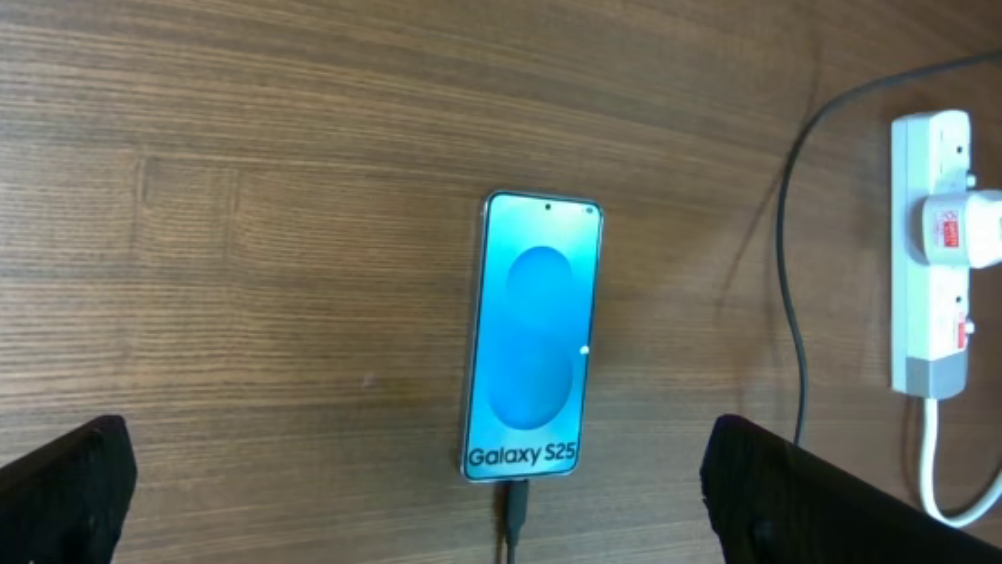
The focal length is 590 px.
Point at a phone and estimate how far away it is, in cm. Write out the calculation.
Position in the image: (540, 229)
Endpoints: (518, 476), (545, 197)
Span in pixels = √((545 − 518)² + (476 − 197)²) = 280 px
True span ≈ 14.5 cm
Depth = focal length × true span ÷ span in pixels = 590 × 14.5 ÷ 280 = 30.6 cm
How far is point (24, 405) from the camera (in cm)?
22.5
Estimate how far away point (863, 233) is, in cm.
41.8
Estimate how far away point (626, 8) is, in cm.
32.8
